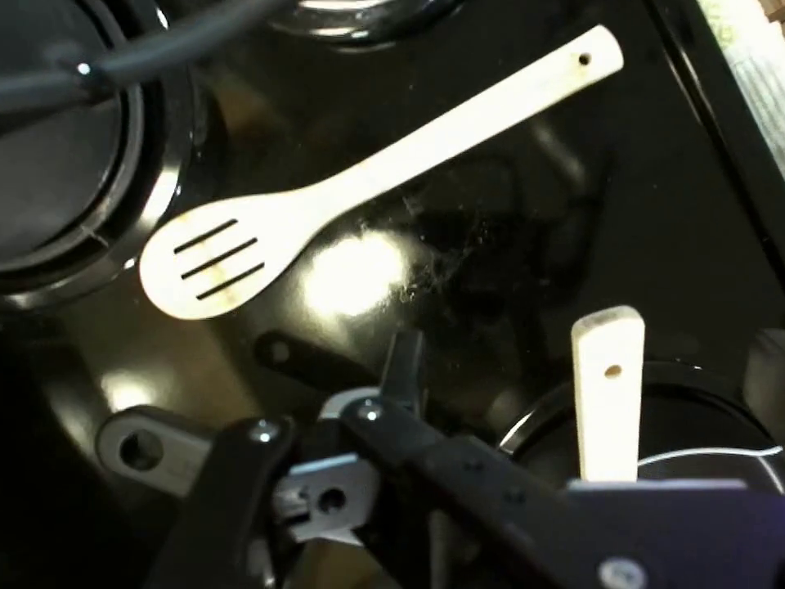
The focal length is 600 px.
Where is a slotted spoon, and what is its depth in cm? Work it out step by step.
Location: (315, 204)
Edge pixels: (145, 290), (555, 104)
Size in the image = √((555 − 145)² + (290 − 104)²) = 450 px
True size ≈ 25.7 cm
Depth = focal length × true size / size in the image = 600 × 25.7 / 450 = 34.3 cm
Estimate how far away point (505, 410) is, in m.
0.367
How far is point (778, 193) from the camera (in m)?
0.353
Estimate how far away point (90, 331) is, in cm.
35.0
